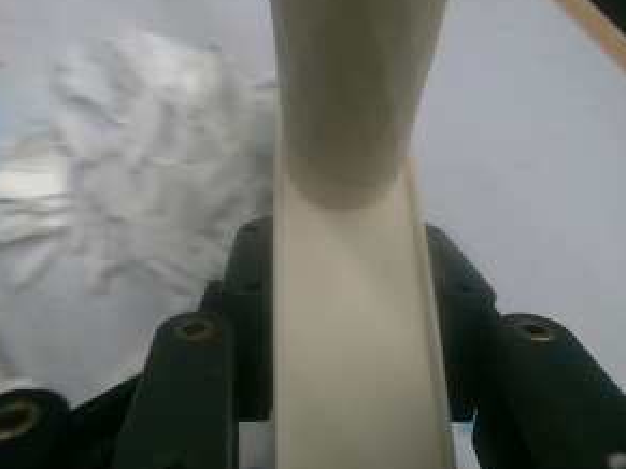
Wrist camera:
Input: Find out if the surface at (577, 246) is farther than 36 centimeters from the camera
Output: nope
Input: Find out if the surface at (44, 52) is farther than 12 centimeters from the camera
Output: yep
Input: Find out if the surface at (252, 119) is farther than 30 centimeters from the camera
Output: nope
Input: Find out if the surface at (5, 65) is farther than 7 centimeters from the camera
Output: yep
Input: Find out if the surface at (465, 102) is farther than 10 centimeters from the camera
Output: yep
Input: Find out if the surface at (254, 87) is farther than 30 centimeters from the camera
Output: nope
